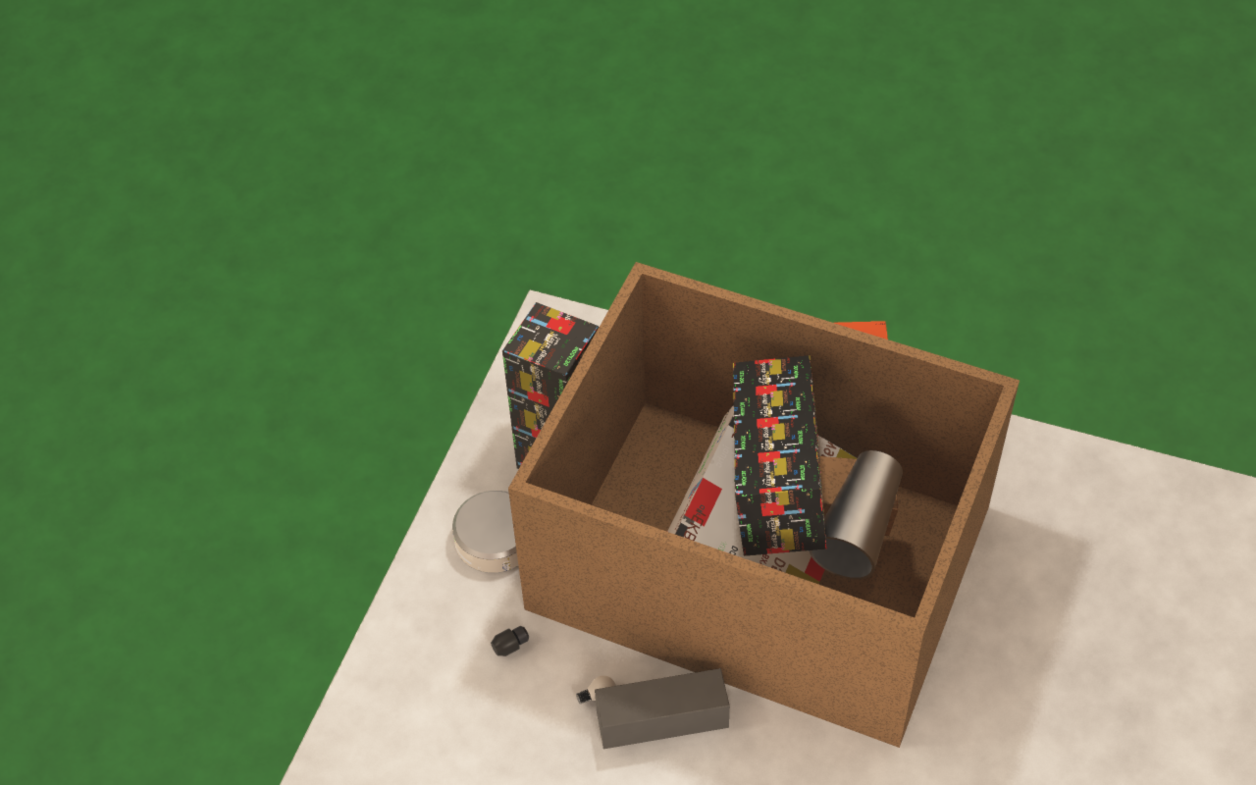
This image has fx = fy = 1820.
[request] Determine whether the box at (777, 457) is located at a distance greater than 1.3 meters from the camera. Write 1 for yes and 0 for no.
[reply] 1
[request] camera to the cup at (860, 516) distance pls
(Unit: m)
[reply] Around 1.71 meters.
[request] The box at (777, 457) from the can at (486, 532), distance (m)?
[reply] Around 0.36 meters.
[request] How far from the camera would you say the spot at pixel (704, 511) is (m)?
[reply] Around 1.80 meters.
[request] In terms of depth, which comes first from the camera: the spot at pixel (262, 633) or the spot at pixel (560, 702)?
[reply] The spot at pixel (560, 702).
